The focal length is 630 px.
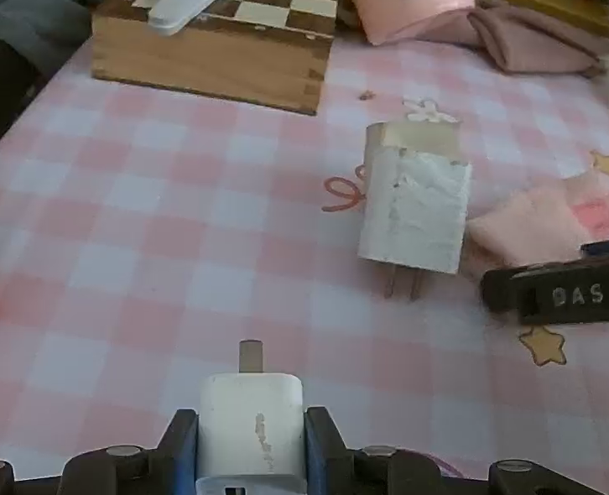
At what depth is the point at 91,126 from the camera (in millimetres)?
338

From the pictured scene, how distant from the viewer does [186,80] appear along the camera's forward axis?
0.370 m

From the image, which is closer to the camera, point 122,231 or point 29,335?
point 29,335

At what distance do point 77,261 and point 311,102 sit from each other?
17.8 cm

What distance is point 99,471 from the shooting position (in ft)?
0.285

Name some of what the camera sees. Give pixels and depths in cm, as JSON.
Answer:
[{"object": "small charger", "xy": [252, 432], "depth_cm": 12.5}]

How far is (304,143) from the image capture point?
35.9 cm

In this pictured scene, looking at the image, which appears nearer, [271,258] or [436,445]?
[436,445]

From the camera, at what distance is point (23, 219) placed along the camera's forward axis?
0.912 feet

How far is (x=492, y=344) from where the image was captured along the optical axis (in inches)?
10.76

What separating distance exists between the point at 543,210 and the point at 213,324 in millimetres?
190

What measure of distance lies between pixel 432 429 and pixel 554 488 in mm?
157

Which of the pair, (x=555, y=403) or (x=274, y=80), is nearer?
(x=555, y=403)

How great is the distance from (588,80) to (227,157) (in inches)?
14.49

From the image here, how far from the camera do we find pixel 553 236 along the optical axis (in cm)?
31.2

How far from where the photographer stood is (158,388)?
0.228m

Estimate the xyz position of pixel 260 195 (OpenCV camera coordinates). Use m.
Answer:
(-0.022, -0.027, 0.319)

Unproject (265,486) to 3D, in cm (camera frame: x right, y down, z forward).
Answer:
(-0.7, 4.8, 12.0)
